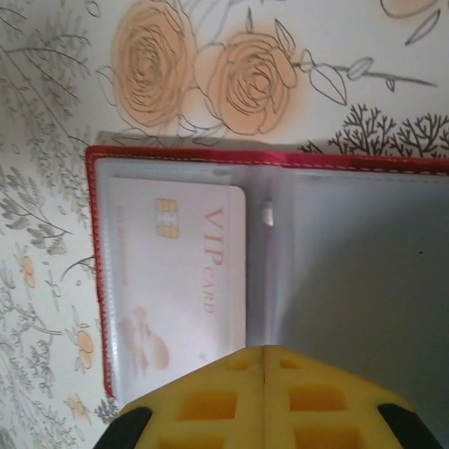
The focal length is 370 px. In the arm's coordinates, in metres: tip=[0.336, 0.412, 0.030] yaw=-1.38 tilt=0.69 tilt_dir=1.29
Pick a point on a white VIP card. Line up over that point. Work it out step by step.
White VIP card: at (178, 234)
Spot straight below the gripper: (289, 344)
Gap right in the image: about -0.038 m
Gap up in the image: about 0.029 m
Image right, in the arm's axes = (cos(yaw), sin(yaw)) = (cos(-1.38), sin(-1.38)) = (0.190, -0.982)
Image up, in the arm's axes = (-sin(yaw), cos(yaw)) = (0.982, 0.190)
Move = gap right * image right + gap up * image up = -0.038 * (0.190, -0.982) + 0.029 * (0.982, 0.190) = (0.021, 0.043) m
Target = tip + move = (0.336, 0.412) + (0.021, 0.043) = (0.357, 0.455) m
Distance to move = sqrt(0.021^2 + 0.043^2) = 0.048 m
Lined up to begin with (within 0.02 m)? 0.048 >= 0.02, so no
